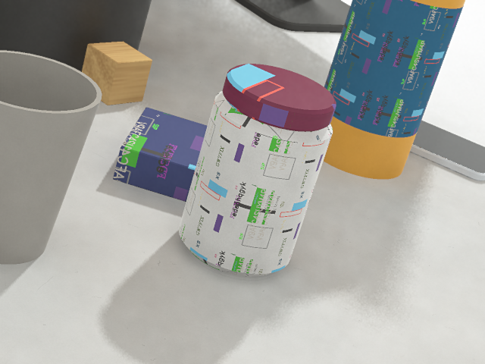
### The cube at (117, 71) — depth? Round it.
89 centimetres

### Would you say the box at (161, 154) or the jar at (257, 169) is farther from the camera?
the box

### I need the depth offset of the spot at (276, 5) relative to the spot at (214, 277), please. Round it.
58 centimetres

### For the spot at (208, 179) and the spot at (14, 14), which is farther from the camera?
the spot at (14, 14)

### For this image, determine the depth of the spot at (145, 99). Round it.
93 centimetres

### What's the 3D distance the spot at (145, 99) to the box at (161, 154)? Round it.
17 centimetres

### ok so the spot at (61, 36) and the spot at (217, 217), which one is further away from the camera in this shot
the spot at (61, 36)

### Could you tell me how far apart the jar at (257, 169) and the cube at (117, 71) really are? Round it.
26 centimetres

